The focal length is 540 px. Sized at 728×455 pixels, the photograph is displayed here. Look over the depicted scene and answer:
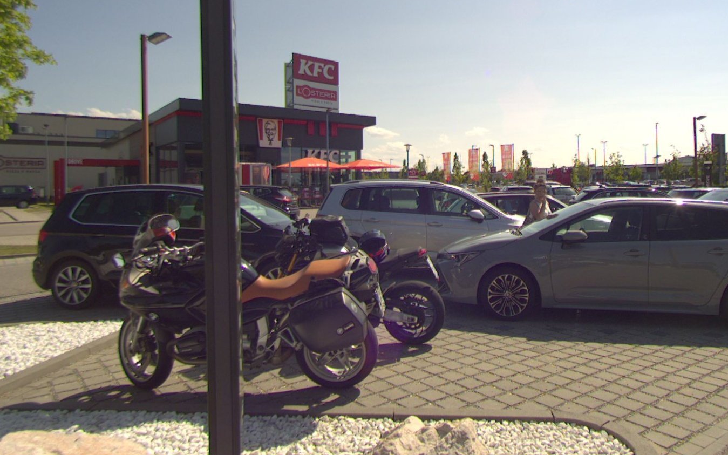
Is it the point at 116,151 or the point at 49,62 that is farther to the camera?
the point at 116,151

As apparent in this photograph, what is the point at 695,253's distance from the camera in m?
5.68

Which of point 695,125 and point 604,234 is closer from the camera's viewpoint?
point 604,234

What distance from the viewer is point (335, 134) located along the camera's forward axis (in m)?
41.4

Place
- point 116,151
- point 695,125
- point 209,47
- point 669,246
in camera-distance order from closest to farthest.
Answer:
point 209,47 → point 669,246 → point 695,125 → point 116,151

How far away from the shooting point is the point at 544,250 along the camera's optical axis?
606 centimetres

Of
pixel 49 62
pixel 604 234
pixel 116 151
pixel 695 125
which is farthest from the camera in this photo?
pixel 116 151

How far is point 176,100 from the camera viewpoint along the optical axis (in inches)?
1330

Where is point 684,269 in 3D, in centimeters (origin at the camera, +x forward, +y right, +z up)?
(570, 356, -46)

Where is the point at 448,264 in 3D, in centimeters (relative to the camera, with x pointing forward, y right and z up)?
(654, 104, -43)

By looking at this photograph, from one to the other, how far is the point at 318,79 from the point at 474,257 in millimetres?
74426

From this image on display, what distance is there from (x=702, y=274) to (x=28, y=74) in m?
6.38

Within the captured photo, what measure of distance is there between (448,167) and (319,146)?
1537 inches

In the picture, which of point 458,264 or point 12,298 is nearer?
point 458,264

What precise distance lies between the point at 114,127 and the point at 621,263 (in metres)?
71.0

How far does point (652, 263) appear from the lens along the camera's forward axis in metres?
5.78

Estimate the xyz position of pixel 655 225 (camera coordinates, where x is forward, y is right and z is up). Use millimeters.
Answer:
(5869, 3339, 8)

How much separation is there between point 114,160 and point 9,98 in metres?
41.9

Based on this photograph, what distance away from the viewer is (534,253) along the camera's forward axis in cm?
607

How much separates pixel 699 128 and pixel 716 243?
118 feet

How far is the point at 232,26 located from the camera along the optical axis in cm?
232

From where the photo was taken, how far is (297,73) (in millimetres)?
74972

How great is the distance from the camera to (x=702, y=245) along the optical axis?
5676 millimetres
